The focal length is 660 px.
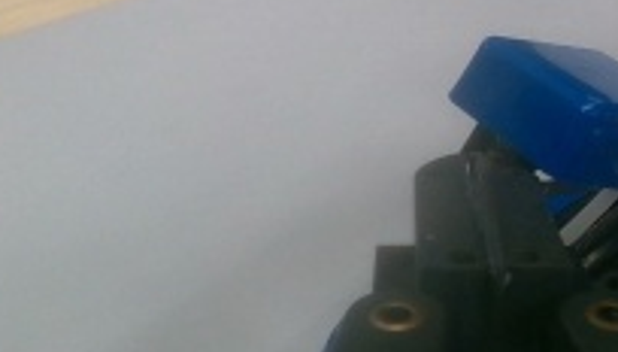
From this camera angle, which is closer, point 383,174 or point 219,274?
point 219,274

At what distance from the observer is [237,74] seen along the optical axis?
0.802ft

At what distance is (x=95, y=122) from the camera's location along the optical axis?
0.227 m

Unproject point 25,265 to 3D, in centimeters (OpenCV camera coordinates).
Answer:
(-7.4, 2.4, 18.8)

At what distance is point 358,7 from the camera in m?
0.276

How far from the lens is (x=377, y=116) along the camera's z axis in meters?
0.228

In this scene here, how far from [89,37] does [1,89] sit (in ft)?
0.123

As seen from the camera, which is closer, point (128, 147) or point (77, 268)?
point (77, 268)

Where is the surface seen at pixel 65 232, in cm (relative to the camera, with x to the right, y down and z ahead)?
(-6.7, 1.6, 19.6)

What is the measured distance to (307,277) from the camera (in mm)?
182

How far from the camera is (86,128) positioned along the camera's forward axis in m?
0.226

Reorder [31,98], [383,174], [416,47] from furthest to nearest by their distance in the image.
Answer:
[416,47] > [31,98] > [383,174]

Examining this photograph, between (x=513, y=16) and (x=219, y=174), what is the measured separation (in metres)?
0.146

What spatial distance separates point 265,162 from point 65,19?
11.2cm

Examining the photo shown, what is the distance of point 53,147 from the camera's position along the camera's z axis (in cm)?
22.0

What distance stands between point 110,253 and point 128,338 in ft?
0.093

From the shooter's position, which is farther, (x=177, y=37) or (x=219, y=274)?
(x=177, y=37)

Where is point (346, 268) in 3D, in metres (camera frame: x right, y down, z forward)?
(0.011, 0.026, 0.184)

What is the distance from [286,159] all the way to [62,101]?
3.16 inches

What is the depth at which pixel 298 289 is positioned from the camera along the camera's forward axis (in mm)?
180

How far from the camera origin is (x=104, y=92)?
9.35 inches

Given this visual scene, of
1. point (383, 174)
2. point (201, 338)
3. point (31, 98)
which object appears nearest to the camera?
point (201, 338)
